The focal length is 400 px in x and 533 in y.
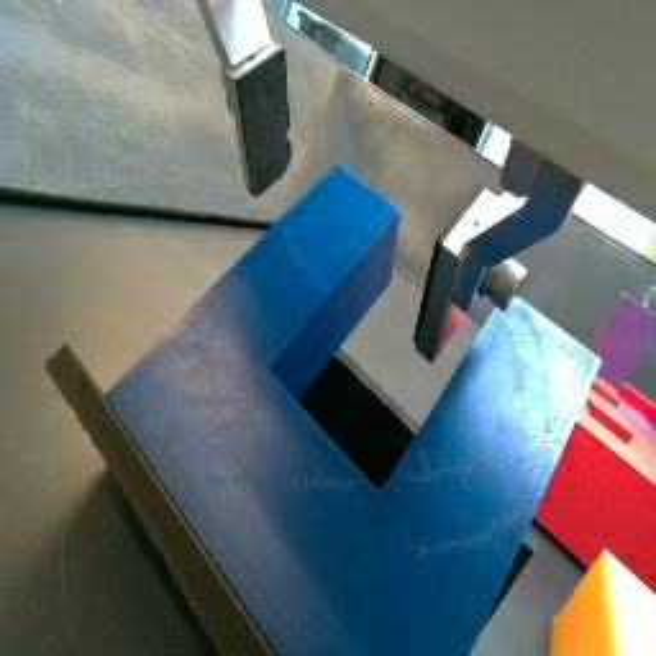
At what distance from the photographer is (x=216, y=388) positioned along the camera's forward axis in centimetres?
11.0

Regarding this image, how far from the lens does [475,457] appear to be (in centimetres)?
14.3

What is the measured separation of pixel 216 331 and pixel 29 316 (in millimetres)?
79

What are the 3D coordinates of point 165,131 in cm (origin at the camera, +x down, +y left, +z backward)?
(-11.3, 12.0, -30.6)

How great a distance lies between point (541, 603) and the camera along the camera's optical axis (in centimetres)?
18.8

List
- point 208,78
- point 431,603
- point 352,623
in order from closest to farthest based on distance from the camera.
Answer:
point 352,623, point 431,603, point 208,78

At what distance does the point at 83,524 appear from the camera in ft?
0.383

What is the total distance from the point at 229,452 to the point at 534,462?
10.8cm

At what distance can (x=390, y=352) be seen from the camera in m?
0.321

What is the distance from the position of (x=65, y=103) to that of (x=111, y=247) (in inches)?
2.99

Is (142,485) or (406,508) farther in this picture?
(406,508)

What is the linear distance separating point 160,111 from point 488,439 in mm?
289

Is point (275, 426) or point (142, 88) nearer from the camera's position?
point (275, 426)

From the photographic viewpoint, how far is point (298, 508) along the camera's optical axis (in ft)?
0.312

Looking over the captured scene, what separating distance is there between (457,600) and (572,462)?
13.8 centimetres

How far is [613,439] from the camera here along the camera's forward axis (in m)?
0.226

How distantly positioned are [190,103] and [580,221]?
0.450 meters

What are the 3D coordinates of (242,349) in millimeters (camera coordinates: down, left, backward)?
(6, 28, -144)

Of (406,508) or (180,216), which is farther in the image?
(180,216)

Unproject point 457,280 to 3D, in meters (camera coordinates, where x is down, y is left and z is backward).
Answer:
(-0.013, -0.052, -0.152)

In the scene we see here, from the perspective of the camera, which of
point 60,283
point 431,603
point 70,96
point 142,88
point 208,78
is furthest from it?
point 208,78

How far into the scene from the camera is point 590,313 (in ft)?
1.545

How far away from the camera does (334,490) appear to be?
97 mm
